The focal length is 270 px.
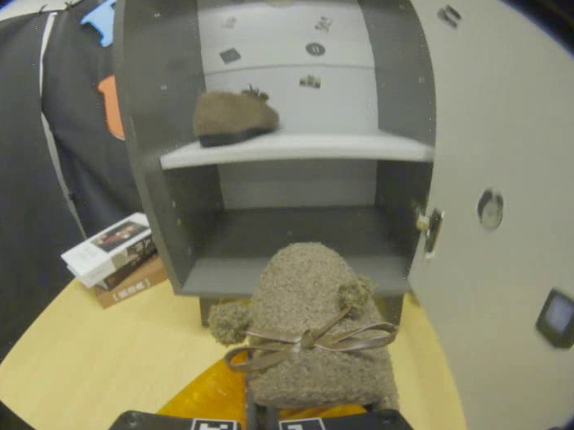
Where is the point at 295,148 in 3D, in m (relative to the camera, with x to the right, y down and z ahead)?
(0.010, -0.084, 0.291)

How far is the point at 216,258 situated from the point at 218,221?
0.137 meters

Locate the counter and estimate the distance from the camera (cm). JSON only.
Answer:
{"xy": [107, 355], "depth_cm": 34.5}

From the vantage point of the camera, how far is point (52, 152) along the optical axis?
72.3 centimetres

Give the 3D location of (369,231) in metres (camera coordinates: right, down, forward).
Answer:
(0.152, 0.032, 0.475)

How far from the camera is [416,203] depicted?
355 millimetres

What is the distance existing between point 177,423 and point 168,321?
18.34 inches

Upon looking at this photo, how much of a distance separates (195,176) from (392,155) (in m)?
0.307

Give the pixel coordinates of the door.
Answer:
[510, 191]

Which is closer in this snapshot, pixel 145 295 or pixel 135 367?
pixel 135 367

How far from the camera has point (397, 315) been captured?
40.4cm

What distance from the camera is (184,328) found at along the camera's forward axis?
1.402 ft

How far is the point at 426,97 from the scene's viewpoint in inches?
11.50

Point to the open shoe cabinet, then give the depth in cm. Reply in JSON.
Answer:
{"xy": [288, 108], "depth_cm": 51.2}

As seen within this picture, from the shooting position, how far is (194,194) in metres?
0.423

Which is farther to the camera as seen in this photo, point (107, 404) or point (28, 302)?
point (28, 302)

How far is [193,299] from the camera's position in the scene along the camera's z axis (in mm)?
509

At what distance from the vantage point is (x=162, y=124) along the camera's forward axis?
314 mm

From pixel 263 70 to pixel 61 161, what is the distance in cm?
84.1

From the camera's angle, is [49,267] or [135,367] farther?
[49,267]
